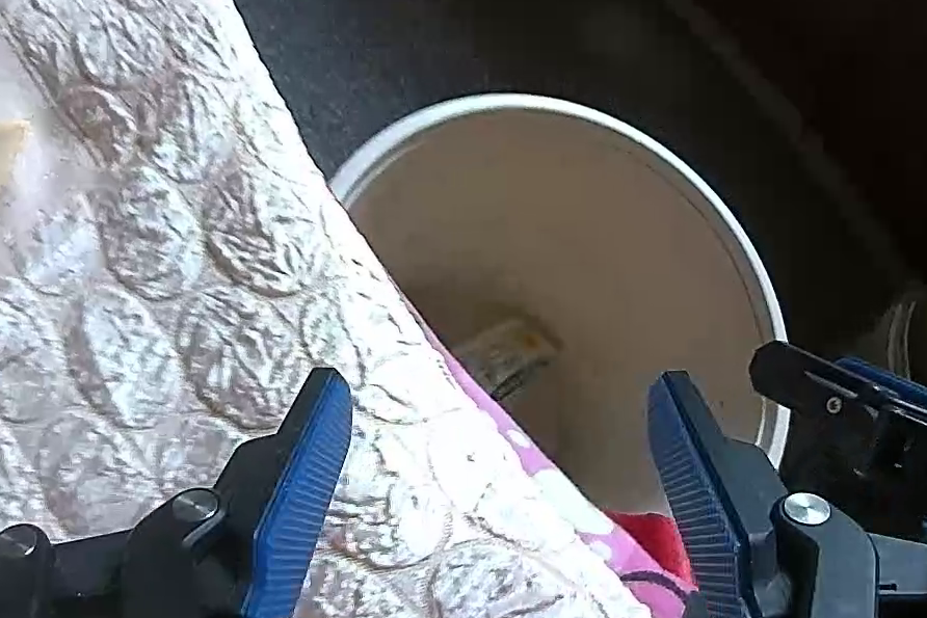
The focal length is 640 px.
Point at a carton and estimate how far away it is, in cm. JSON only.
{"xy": [513, 347], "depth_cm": 48.5}
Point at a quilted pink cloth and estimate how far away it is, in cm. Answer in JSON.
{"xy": [91, 281], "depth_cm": 15.6}
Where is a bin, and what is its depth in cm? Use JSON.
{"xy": [610, 136], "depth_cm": 36.5}
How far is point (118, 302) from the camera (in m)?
0.155
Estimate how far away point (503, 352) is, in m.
0.479
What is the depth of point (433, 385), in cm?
16.4
